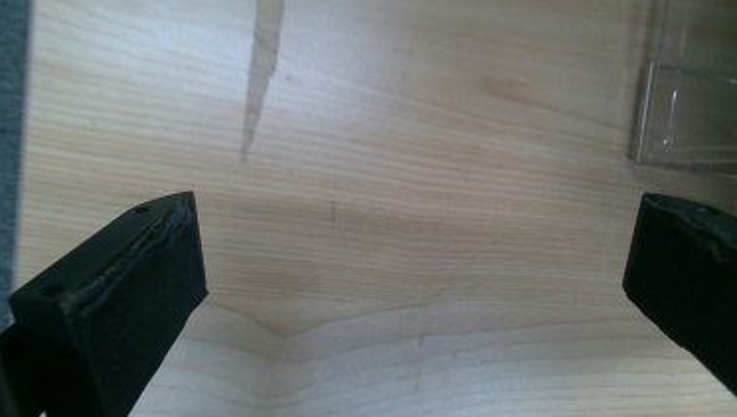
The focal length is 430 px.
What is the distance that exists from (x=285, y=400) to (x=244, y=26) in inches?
5.64

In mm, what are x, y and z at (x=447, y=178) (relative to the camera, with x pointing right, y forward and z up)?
(32, 176, 12)

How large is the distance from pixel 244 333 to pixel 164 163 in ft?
0.23

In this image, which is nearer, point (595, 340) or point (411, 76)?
point (411, 76)

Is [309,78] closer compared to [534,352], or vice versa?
[309,78]

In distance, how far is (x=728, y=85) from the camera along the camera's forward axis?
200 mm

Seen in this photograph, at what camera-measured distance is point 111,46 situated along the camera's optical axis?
14.4 cm

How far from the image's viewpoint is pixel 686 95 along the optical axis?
196 mm

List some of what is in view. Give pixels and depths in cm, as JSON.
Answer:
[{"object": "rack", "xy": [702, 101], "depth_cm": 19.8}]

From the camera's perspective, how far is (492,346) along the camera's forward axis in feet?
0.62

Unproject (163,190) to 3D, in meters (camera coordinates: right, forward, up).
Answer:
(-0.074, 0.153, 0.006)

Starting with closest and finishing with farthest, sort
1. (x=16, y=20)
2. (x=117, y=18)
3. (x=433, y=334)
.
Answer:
(x=117, y=18) < (x=433, y=334) < (x=16, y=20)

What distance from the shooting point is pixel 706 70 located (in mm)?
196

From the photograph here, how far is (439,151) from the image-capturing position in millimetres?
174

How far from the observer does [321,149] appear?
0.537ft

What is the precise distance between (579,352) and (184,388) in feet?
0.56

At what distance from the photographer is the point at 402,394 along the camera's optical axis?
181 millimetres

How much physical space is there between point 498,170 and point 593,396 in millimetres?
119
